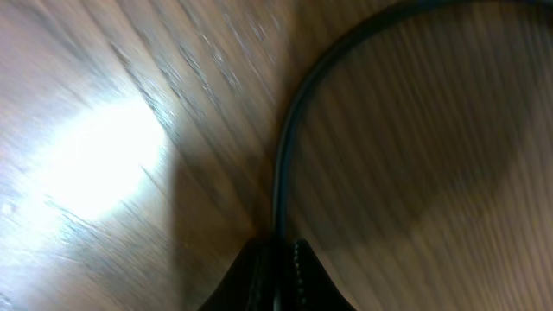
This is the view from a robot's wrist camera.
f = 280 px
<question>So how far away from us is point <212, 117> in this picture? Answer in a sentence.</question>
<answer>Relative to the camera, point <212, 117> sits at a depth of 81mm.</answer>
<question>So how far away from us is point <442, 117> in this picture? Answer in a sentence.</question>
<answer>Relative to the camera, point <442, 117> sits at a depth of 94mm.</answer>
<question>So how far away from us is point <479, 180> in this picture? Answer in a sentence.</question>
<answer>Relative to the camera, point <479, 180> sits at a depth of 105mm.</answer>
